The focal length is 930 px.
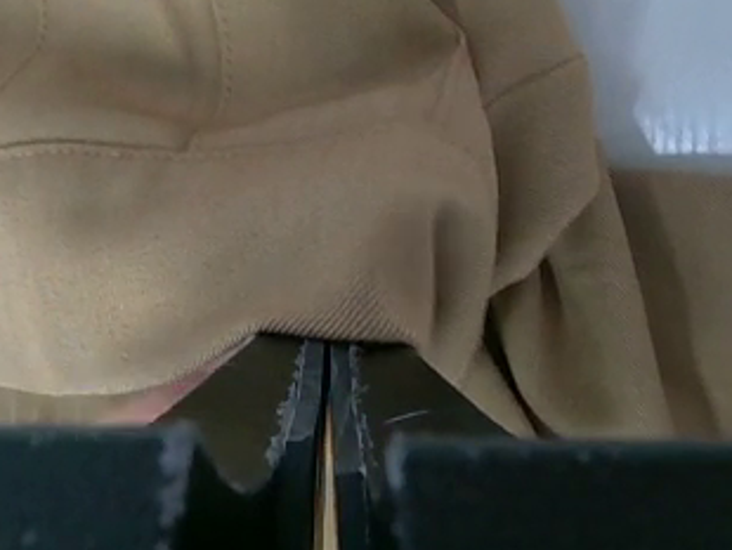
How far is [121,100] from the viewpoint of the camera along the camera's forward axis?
6.10 inches

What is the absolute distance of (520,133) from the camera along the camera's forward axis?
162 mm

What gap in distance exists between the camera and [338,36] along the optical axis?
0.14m

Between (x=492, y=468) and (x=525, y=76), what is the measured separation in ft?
0.44

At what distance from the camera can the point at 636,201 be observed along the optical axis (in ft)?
0.58

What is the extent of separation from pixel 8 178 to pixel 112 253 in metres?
0.03

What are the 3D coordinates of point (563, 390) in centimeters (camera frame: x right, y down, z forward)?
(3.9, 2.2, 18.6)

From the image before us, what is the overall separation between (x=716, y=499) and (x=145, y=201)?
12.3cm

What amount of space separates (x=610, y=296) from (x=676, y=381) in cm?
2.6

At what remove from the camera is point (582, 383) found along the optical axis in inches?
7.25

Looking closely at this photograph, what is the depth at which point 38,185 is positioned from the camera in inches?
6.00

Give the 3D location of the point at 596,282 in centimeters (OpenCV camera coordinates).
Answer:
(4.3, 0.1, 17.5)

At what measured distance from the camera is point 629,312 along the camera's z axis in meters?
0.18

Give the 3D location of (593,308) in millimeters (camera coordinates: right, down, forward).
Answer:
(43, 6, 177)

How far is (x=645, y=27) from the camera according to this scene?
0.538 ft

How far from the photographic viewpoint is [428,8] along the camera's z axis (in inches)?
5.72

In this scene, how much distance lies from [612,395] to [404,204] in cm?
7.6
